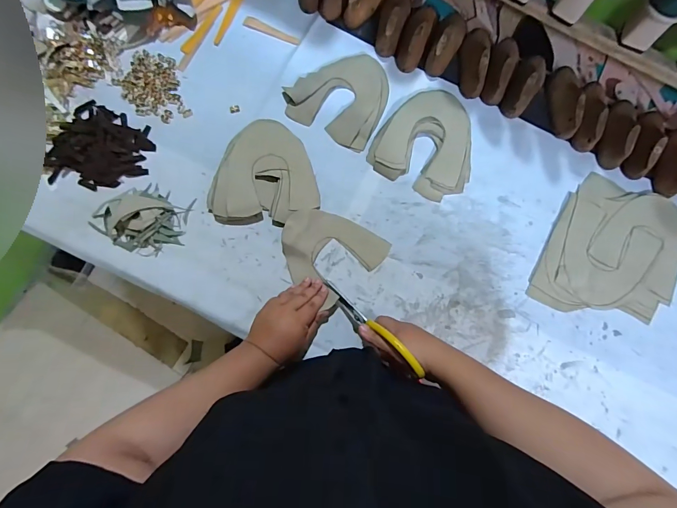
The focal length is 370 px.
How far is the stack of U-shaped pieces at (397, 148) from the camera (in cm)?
65.1
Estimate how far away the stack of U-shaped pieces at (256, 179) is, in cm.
61.7
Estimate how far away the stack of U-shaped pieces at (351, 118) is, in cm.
66.2
